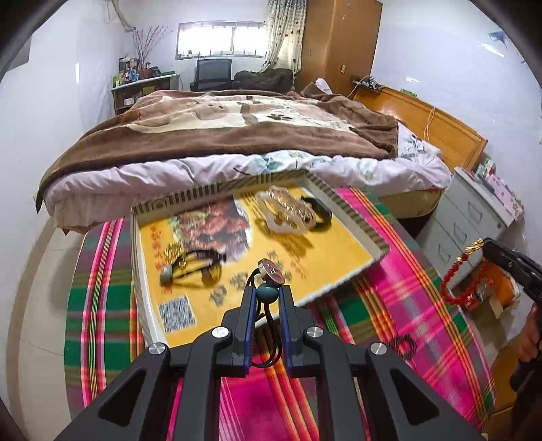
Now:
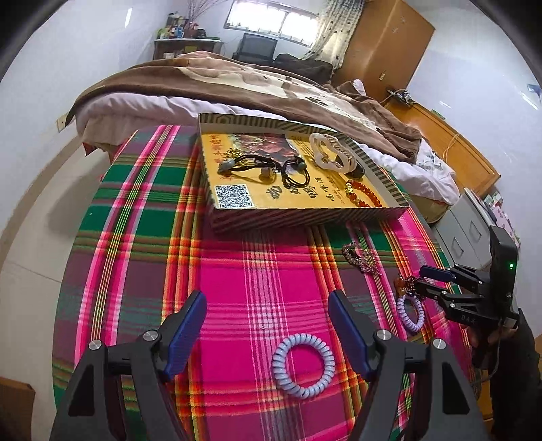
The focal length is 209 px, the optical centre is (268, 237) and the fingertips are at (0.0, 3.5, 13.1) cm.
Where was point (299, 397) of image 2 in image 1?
out of view
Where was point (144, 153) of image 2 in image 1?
[94, 268]
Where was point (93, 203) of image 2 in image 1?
[67, 336]
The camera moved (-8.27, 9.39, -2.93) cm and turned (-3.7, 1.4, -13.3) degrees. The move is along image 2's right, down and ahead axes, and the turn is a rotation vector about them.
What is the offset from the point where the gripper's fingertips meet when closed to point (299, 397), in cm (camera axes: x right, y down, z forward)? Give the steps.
Match in image 1: out of view, so can't triangulate
Depth by eye: about 12.2 cm
Right of the camera: about 2.3 cm
Down from the camera: about 12.1 cm
Offset = (right, down, depth) - fingertips = (2.3, 12.1, 12.2) - (0.0, 3.5, 13.1) = (2.3, 8.6, -0.9) cm
If I closed now, would that point be between the fingertips? no
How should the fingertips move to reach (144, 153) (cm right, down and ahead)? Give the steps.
Match in image 1: (94, 268)
Lens distortion: too large to triangulate
Depth by eye: about 24.5 cm
Right of the camera: about -17.9 cm
Down from the camera: about -12.2 cm
Offset = (right, down, depth) - fingertips = (-17.9, -12.2, 24.5) - (0.0, 3.5, 13.1) = (-17.9, -15.7, 11.4) cm
If I closed now, would that point be between the fingertips? no
